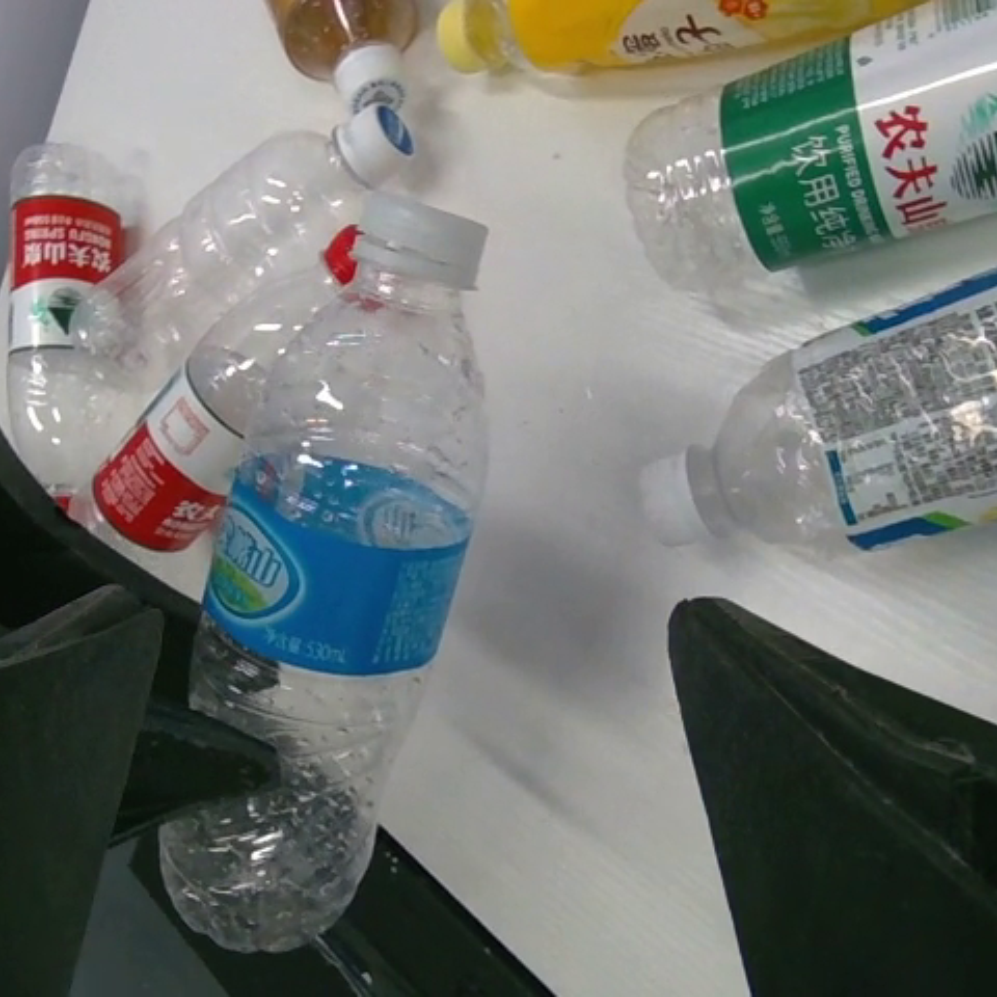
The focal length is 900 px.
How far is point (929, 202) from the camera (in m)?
0.25
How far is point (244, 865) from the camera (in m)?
0.25
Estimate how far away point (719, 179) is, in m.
0.27
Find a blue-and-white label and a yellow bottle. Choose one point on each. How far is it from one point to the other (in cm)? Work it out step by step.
Blue-and-white label: at (331, 586), depth ≈ 22.1 cm
Yellow bottle: at (617, 42), depth ≈ 32.2 cm
Difference across the image ≈ 20.8 cm
Depth difference = 32.2 - 22.1 = 10.1 cm
Straight-line distance = sqrt(difference across the image^2 + depth difference^2) = sqrt(20.8^2 + 10.1^2) = 23.1 cm
